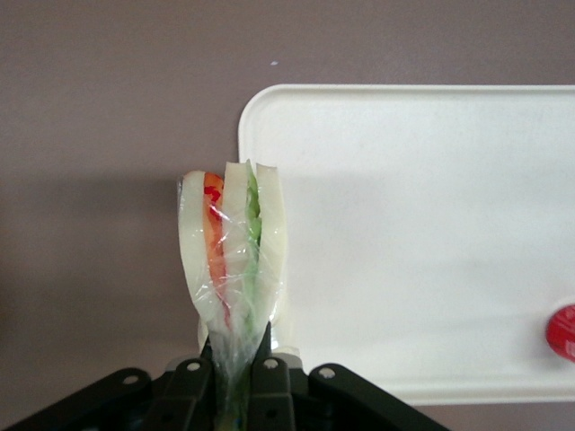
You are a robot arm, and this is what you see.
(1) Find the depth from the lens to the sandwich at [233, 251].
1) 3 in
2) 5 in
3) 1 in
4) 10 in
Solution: 2)
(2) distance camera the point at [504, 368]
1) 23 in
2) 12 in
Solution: 2)
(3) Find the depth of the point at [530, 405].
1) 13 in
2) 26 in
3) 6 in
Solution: 1)
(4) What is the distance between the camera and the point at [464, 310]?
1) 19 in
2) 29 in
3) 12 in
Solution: 3)
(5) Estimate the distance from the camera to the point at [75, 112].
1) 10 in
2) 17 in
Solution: 1)
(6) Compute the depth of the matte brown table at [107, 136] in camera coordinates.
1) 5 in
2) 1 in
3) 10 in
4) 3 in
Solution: 3)
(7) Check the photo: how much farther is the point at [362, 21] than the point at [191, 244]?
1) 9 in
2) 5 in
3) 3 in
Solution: 2)
